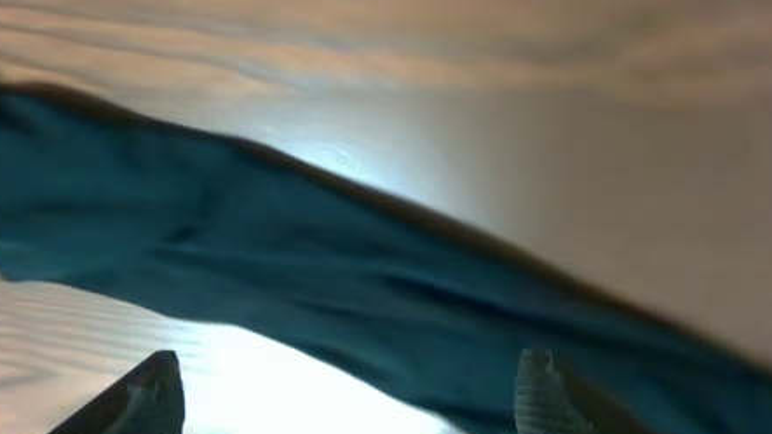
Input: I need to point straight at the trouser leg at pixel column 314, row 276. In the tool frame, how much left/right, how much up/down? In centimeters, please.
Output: 1.8cm to the left and 10.0cm down
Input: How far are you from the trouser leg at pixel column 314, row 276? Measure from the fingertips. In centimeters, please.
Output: ~21.1cm
